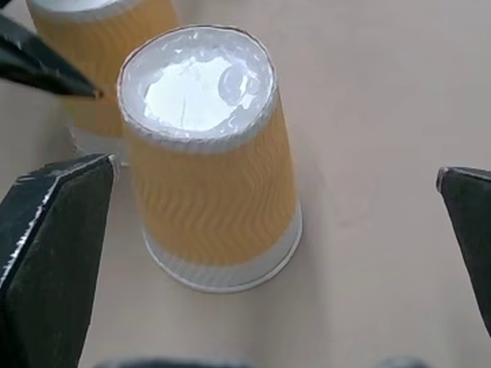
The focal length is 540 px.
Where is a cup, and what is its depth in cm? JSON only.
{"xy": [212, 174], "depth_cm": 17.7}
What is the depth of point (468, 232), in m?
0.095
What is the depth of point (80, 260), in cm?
8.1
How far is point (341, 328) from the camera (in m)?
0.210
